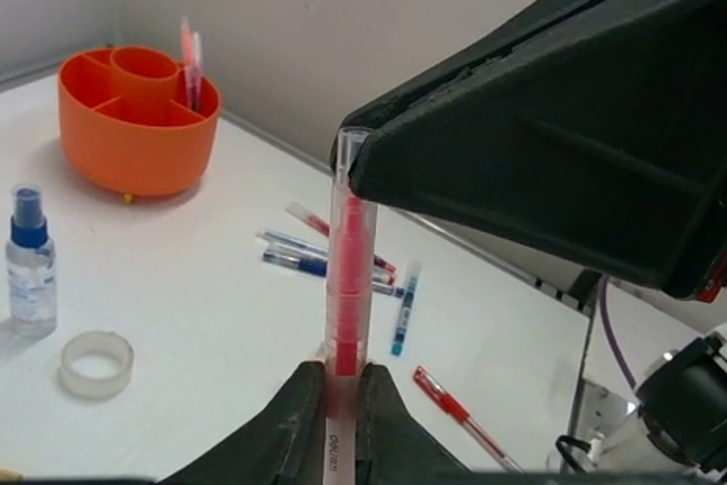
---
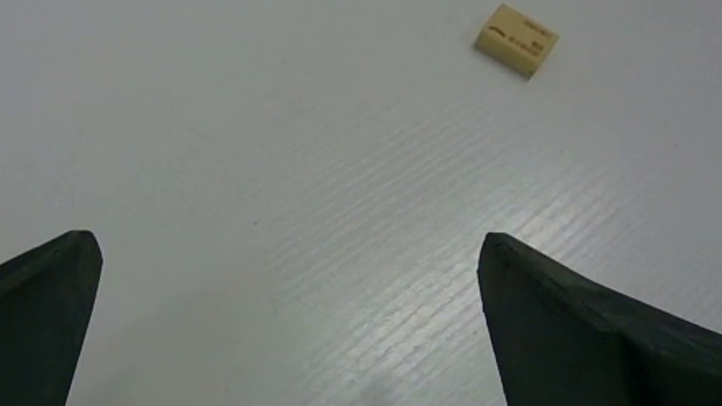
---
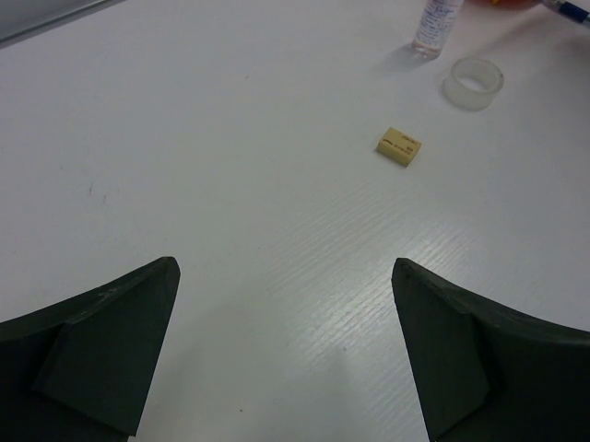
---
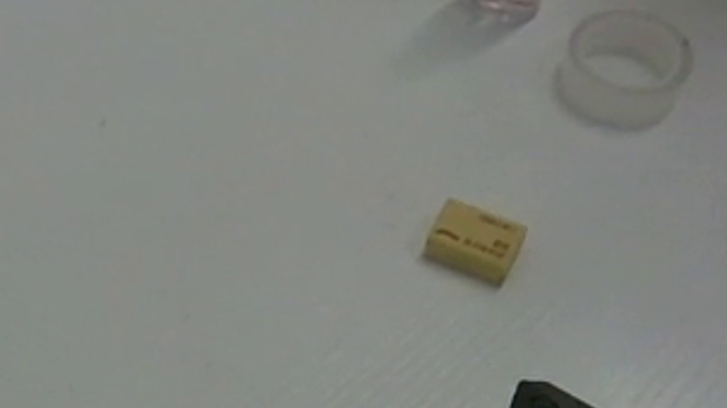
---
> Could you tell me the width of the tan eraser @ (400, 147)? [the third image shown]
3.2 cm.
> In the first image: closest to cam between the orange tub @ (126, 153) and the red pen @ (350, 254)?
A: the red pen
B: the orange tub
A
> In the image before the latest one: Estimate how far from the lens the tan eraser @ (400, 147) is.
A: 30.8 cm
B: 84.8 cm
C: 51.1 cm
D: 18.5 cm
A
